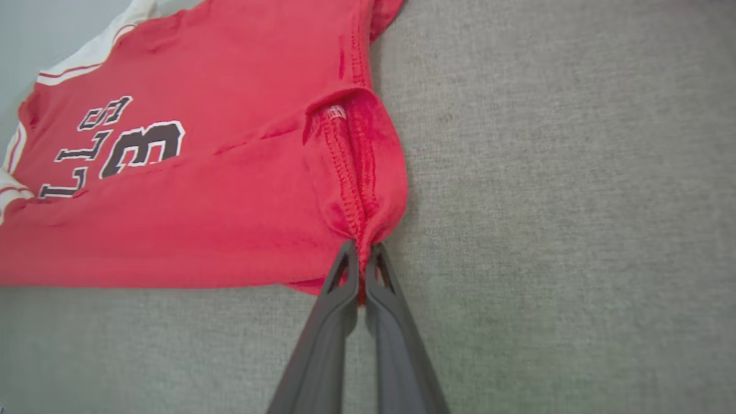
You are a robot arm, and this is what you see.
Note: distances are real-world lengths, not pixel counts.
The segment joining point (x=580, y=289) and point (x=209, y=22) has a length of 28 cm.
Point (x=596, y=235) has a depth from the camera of 10 cm.
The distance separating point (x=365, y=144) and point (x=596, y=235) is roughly 10 cm.
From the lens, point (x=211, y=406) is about 12 cm away.
